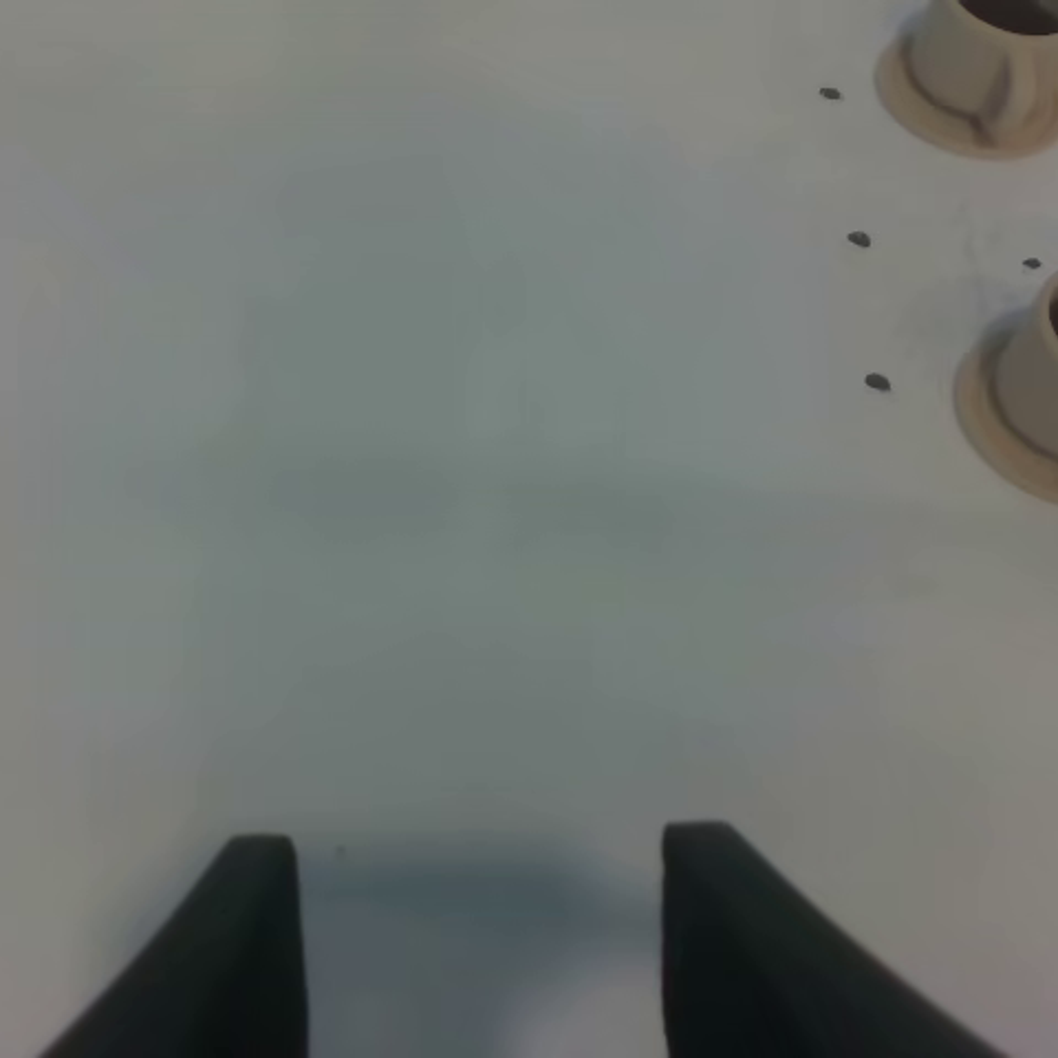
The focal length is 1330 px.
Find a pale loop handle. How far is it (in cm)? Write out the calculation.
Location: (1017, 98)
Edges: (994, 142), (1031, 59)
Size in pixels = √((1031 − 994)² + (142 − 59)²) = 91 px
Physical size ≈ 3.2 cm
Distance = focal length × physical size ÷ size in pixels = 1330 × 3.2 ÷ 91 = 46.8 cm
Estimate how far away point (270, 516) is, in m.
0.37
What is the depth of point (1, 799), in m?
0.32
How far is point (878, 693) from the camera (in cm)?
35.6
